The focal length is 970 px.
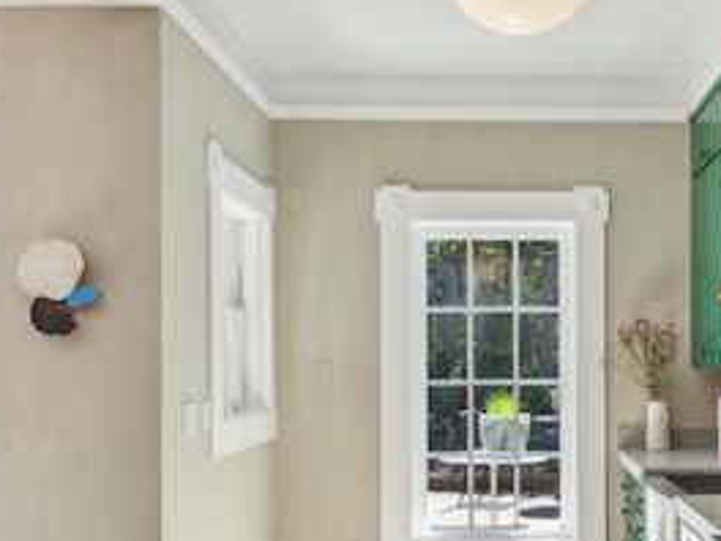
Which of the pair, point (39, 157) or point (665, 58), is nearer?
point (39, 157)

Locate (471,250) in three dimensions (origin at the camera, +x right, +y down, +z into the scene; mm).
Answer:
(555, -100, 4829)

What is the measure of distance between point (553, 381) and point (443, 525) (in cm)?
90

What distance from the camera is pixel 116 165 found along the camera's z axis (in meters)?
3.39

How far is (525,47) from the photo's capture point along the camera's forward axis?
4228 millimetres

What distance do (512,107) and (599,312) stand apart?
1.07 m

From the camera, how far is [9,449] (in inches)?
132

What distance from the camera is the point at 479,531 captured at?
15.4ft

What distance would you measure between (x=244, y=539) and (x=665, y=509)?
6.24 ft

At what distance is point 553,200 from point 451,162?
526mm

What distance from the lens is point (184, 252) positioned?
3579 mm

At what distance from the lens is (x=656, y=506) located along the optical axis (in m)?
3.38

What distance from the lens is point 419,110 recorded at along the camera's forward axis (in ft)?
15.7

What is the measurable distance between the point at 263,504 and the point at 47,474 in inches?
56.1

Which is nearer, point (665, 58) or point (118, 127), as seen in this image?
point (118, 127)

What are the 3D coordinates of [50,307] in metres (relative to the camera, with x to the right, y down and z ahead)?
(-0.97, 0.13, 3.33)

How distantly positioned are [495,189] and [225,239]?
1.32 meters

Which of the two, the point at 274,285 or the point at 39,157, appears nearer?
the point at 39,157

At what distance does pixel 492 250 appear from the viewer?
15.8ft

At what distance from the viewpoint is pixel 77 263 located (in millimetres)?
3321

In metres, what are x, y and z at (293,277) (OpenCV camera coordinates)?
(-0.30, 0.04, 4.83)
